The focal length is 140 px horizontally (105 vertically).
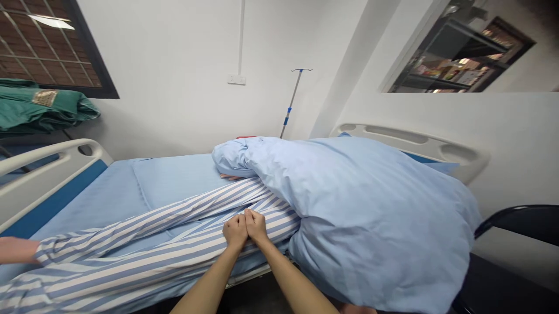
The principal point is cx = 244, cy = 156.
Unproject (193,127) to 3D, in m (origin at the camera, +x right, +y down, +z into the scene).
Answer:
(-0.472, -0.355, 1.259)

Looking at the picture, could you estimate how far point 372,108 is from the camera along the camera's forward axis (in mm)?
1159

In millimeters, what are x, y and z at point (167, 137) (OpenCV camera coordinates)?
(-717, -238, 1254)

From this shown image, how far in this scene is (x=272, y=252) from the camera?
0.326 meters

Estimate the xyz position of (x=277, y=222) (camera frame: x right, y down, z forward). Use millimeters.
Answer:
(108, 287, 443)

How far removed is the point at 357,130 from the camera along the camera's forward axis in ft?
3.983

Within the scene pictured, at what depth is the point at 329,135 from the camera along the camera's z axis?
1.547m

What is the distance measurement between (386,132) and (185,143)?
5.785 ft

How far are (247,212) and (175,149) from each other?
1.172 m

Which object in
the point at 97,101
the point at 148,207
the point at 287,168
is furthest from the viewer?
the point at 97,101

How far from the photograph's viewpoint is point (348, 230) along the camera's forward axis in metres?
0.304

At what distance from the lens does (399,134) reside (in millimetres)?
1110

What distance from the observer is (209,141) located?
132.5 centimetres

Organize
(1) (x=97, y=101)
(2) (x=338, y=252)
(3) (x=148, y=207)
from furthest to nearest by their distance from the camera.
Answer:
(1) (x=97, y=101), (3) (x=148, y=207), (2) (x=338, y=252)

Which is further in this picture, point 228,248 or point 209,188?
point 209,188

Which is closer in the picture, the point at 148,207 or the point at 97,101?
the point at 148,207

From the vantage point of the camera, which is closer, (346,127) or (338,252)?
(338,252)

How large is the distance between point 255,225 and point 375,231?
27.1cm

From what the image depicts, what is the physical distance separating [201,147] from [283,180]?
1.064 meters

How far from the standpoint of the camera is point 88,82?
3.586ft

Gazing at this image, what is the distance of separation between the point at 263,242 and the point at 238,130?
1.199 metres

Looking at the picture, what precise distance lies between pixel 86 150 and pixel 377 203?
2.009m

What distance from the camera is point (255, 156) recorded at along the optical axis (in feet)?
1.893
